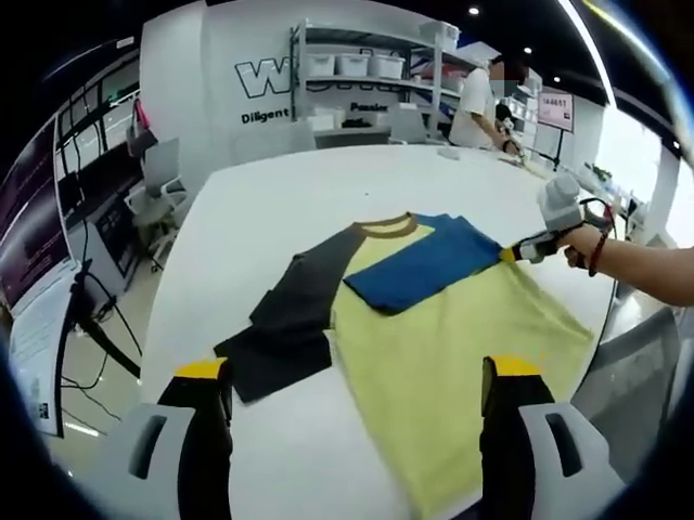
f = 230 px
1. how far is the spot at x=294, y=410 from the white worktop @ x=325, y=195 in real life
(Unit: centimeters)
Just about 48.0 cm.
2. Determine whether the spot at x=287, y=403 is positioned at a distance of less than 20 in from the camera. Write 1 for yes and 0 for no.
1
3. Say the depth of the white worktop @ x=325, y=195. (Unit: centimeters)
The depth is 55.3 cm.
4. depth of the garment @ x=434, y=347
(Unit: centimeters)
Estimated at 23.6 cm.
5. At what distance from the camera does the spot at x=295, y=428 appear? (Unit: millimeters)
Estimated at 168 mm.
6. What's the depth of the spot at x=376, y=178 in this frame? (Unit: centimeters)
The spot at x=376, y=178 sits about 65.9 cm away.
